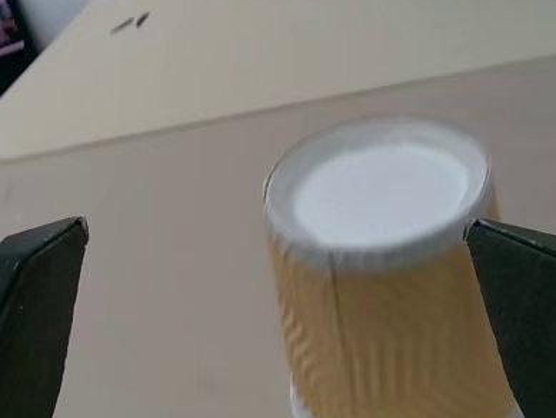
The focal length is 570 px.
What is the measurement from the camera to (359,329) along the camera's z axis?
0.128 m

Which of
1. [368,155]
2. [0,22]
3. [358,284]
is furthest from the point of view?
[0,22]

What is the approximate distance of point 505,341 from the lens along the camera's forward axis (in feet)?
0.308

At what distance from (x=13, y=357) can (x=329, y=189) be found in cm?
8.4

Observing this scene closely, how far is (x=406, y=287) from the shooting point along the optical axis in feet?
0.395

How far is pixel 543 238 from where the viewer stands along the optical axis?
87 millimetres

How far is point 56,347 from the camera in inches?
3.28

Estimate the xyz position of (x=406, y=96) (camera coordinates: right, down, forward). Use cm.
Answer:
(7.1, -6.3, 32.3)

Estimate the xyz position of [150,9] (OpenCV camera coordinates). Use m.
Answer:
(-0.144, -0.226, 0.625)

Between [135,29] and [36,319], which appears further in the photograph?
[135,29]

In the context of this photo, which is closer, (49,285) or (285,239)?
(49,285)

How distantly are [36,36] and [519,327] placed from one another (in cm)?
79.0

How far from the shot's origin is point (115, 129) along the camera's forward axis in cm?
39.1

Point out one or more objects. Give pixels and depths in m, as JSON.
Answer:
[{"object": "lone cup", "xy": [398, 301], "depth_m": 0.123}]

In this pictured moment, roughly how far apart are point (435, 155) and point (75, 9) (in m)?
0.706

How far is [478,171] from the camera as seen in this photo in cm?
12.7

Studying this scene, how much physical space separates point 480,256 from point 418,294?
0.025 m

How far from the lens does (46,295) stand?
0.079 meters
